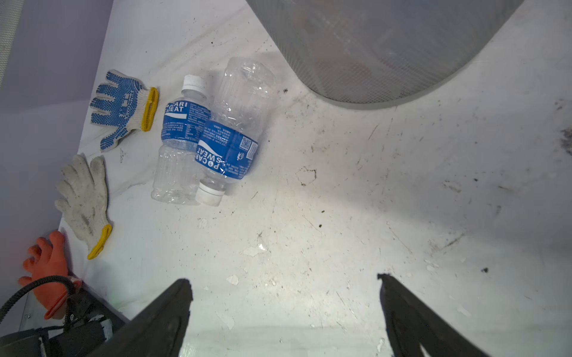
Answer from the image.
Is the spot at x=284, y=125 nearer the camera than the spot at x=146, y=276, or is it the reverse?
That would be the spot at x=284, y=125.

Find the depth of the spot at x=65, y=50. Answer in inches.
Estimated at 17.4 inches.

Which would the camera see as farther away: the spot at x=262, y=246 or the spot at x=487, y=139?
the spot at x=262, y=246

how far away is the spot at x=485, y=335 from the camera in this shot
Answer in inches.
6.3 inches or so.

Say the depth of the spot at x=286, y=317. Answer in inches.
8.8 inches.

